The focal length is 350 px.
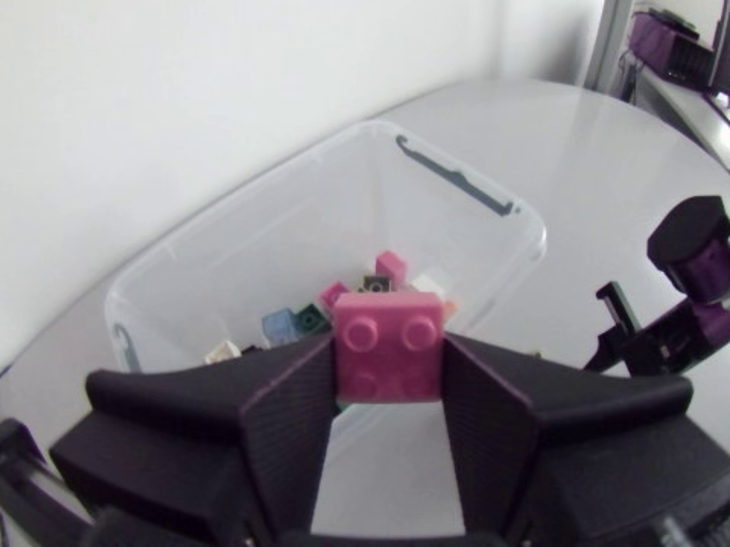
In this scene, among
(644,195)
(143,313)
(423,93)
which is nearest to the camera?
(143,313)

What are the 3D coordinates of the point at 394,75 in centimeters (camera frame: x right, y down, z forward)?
(5.2, -37.4, 57.3)

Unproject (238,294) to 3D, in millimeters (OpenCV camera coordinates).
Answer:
(-115, 20, 298)

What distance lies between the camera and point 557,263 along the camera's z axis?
1.272 feet

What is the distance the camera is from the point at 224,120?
1.452 feet

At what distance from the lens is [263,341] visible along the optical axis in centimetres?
35.2

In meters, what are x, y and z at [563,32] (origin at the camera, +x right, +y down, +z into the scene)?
(0.642, -0.783, 0.783)

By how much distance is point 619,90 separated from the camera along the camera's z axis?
99.9cm

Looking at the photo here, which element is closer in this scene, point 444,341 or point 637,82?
point 444,341

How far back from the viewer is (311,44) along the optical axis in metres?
0.435

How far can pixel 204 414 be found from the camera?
0.039 meters

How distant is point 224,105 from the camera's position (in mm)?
425

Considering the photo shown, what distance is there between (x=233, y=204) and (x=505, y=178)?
1.315ft

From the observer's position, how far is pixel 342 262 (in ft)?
1.216

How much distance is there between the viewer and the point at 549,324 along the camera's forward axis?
346 millimetres

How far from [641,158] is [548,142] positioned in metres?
0.213

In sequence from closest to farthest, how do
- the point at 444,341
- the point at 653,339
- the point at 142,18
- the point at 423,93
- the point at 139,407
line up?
the point at 139,407, the point at 444,341, the point at 653,339, the point at 142,18, the point at 423,93

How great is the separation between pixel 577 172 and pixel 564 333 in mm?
300

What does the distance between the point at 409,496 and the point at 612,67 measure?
0.963m

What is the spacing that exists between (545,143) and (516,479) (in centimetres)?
62.1

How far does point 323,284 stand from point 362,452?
179 mm

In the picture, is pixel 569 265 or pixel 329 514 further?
pixel 569 265

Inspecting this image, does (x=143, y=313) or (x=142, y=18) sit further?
(x=142, y=18)
